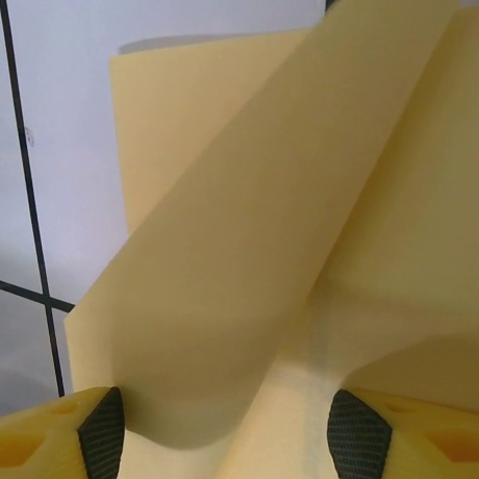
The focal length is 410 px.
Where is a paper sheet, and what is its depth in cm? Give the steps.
Location: (184, 320)
Endpoints: (171, 187), (321, 268)
Span in pixels = sqrt((321 - 171)**2 + (268 - 187)**2) = 170 px
Physical span ~ 3.9 cm
Distance = focal length * physical span / span in pixels = 410 * 3.9 / 170 = 9.4 cm
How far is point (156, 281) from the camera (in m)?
0.10
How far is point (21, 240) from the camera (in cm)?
14.3
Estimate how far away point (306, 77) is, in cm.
7.5
